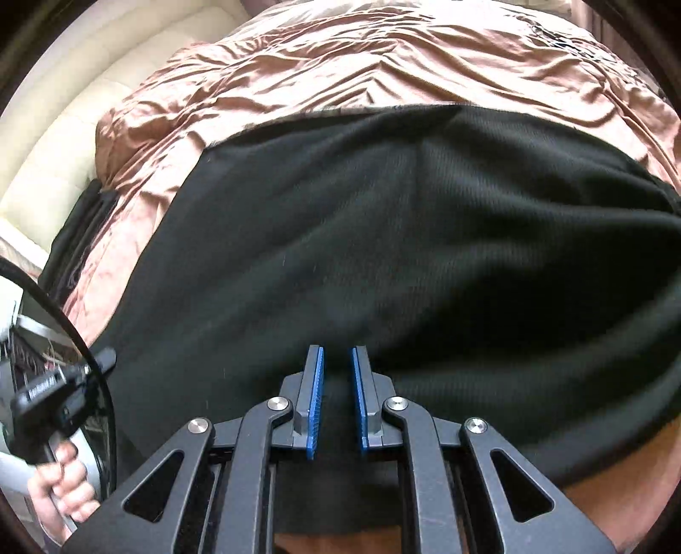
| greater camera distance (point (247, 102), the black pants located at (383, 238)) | point (247, 102) |
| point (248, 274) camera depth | 0.18 meters |
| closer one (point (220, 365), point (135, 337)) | point (220, 365) |
